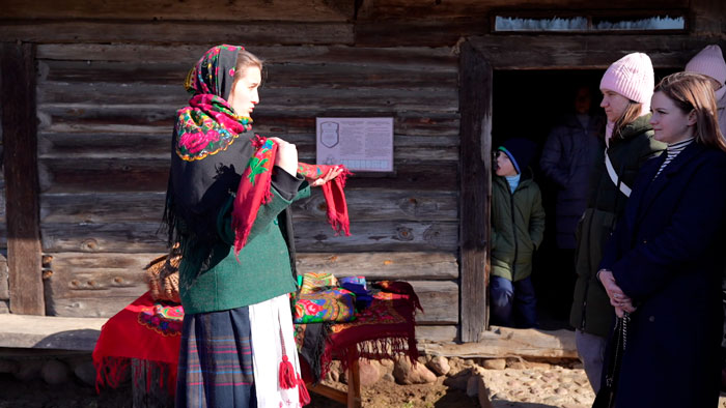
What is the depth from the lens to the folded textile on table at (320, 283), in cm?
417.2
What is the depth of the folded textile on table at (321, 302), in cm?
380.5
